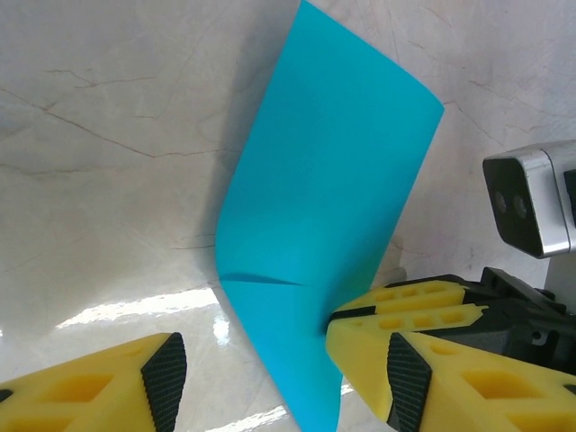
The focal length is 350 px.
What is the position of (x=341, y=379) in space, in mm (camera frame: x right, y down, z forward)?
(30, 83, 179)

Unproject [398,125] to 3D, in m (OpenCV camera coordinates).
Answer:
(0.054, -0.043, 0.164)

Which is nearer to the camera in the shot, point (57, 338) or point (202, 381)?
point (57, 338)

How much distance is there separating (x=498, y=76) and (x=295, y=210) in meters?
0.156

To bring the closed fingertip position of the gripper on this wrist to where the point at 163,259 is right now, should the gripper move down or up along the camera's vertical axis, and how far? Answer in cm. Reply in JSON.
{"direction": "up", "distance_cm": 2.1}

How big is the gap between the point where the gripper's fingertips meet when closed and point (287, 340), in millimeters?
67

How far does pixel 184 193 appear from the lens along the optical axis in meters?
0.120

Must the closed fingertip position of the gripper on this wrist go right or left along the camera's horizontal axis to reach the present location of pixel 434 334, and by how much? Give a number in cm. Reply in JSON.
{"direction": "right", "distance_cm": 5.4}

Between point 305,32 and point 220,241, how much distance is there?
0.083m

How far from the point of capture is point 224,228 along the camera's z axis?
13.0 centimetres

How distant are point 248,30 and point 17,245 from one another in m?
0.097

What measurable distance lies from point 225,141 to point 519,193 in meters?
0.117

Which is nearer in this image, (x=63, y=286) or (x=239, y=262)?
(x=63, y=286)

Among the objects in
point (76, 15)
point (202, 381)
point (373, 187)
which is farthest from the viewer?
point (373, 187)

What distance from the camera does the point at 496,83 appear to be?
0.205 metres

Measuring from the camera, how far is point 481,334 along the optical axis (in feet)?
0.399

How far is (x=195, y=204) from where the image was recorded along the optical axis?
0.123 meters

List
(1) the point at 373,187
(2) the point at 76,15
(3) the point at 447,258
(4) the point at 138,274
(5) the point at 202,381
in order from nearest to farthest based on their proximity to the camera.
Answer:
(2) the point at 76,15, (4) the point at 138,274, (5) the point at 202,381, (1) the point at 373,187, (3) the point at 447,258

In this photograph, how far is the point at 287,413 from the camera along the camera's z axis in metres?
0.171

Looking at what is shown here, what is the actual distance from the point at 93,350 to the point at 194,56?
10.1 centimetres

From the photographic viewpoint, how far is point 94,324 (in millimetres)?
113

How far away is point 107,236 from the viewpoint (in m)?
0.110

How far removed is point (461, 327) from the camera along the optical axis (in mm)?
128

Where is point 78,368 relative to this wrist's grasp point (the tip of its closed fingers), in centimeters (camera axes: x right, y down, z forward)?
(-4.2, -0.5, -2.2)

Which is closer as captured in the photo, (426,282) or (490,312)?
(490,312)

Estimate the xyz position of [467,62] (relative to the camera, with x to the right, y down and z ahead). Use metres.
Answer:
(0.098, -0.082, 0.187)

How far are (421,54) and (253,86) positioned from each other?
0.093 m
